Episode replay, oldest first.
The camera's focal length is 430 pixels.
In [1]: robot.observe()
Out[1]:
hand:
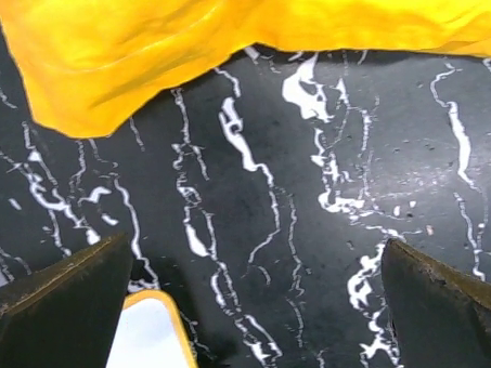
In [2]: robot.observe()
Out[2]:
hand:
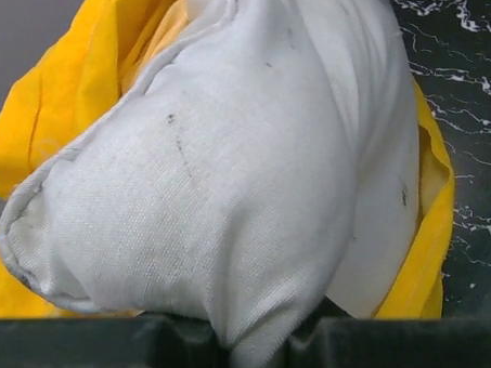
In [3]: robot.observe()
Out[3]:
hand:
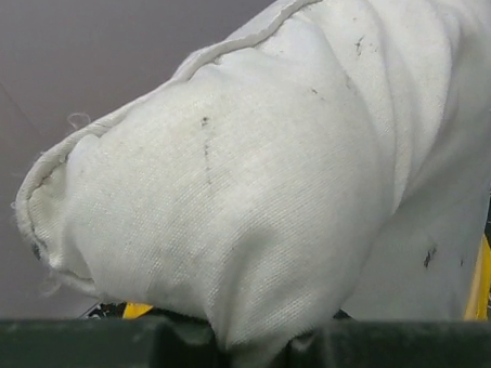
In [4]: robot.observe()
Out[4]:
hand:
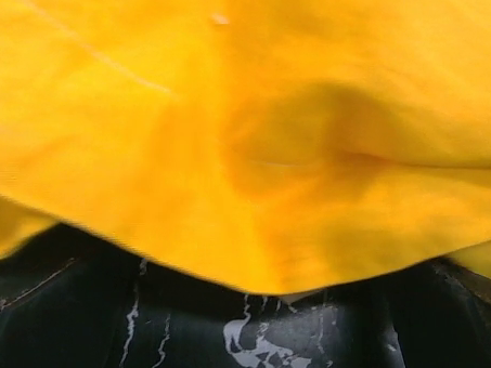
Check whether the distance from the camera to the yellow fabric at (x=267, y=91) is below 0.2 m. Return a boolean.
True
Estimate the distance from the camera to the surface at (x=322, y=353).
0.143 m.
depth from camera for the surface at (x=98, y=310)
0.126 m.
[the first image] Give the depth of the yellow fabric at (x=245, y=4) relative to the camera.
0.203 m.
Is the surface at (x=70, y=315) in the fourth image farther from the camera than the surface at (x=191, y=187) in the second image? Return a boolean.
True
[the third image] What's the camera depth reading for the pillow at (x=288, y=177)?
0.080 m.
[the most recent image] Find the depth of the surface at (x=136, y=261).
0.152 m.
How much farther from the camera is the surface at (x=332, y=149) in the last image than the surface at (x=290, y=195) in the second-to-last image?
0.039 m.
